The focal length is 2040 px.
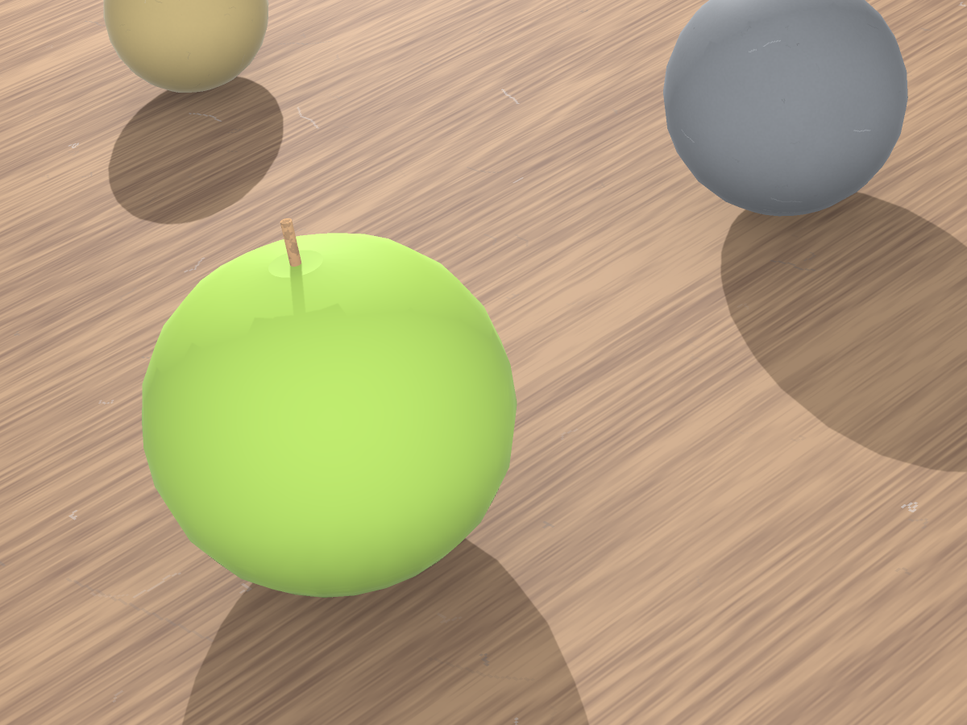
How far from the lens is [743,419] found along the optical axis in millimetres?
491

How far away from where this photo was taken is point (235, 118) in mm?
694

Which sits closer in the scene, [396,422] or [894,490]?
[396,422]

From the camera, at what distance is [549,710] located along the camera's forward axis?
16.24 inches

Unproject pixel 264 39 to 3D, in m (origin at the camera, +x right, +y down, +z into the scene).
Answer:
(-0.081, -0.119, 0.752)

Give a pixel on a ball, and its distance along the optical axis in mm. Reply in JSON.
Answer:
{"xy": [785, 101], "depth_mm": 532}

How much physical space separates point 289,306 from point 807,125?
0.578 ft

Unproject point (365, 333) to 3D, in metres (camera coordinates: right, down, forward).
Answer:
(-0.024, -0.006, 0.415)

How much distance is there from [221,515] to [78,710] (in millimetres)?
55

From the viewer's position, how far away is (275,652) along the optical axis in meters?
0.44

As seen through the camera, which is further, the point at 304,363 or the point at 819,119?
the point at 819,119

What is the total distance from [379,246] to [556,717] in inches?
4.21

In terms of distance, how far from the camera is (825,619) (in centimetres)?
42.3

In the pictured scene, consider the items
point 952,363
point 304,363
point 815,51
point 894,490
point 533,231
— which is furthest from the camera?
point 533,231

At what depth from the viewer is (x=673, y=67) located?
0.56m

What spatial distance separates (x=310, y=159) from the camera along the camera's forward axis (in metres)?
0.66

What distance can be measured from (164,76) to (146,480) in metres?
0.23

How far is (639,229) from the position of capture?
58.1 cm
